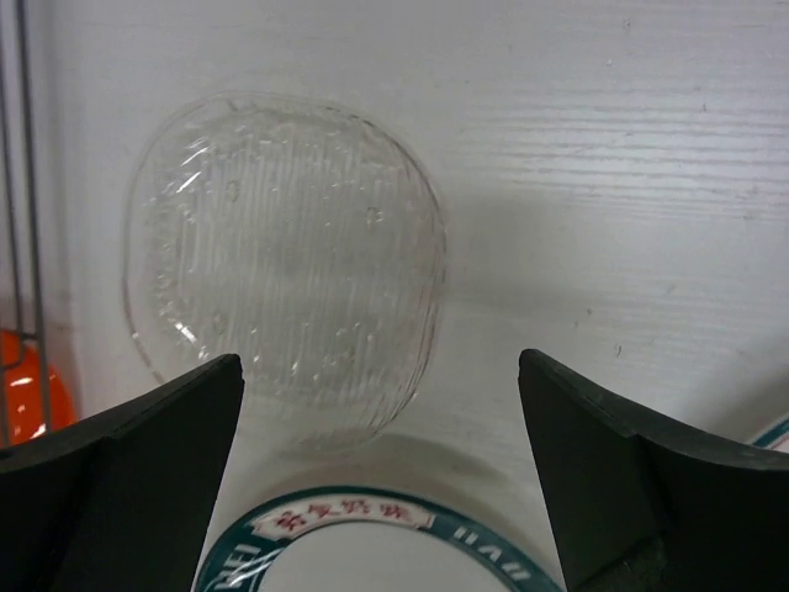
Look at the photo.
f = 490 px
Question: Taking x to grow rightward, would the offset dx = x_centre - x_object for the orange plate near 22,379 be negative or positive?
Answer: positive

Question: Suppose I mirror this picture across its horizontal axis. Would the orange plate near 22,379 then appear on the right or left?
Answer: left

